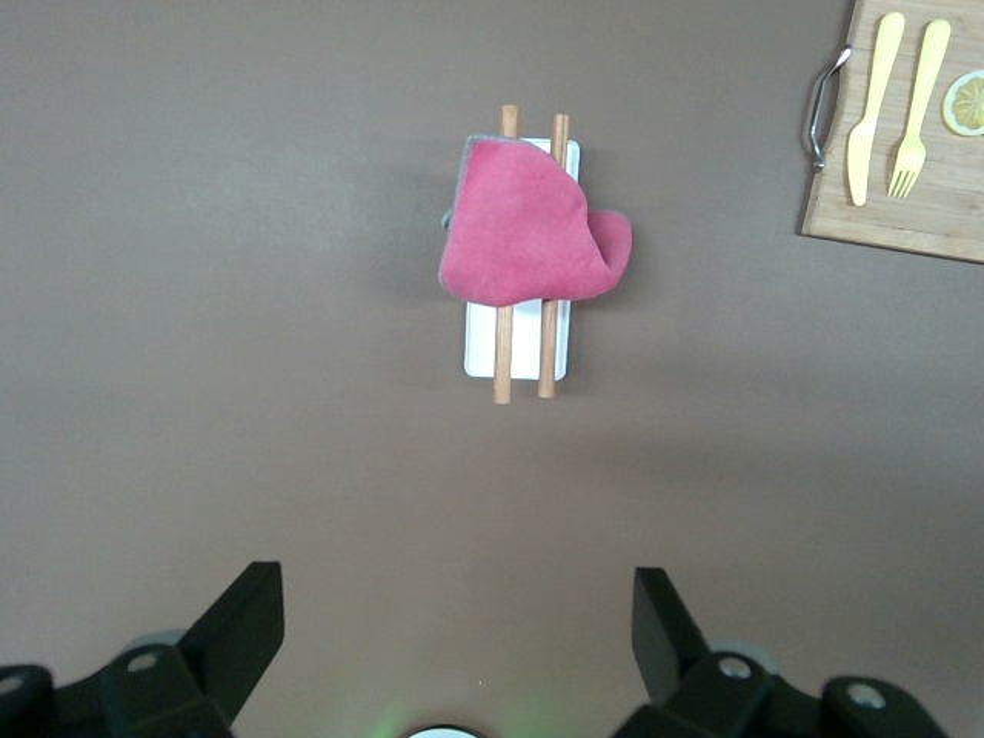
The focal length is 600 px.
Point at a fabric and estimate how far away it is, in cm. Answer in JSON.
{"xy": [525, 237], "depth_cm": 47.6}
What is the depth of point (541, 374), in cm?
54.1
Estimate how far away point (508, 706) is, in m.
0.698
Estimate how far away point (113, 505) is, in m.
0.664
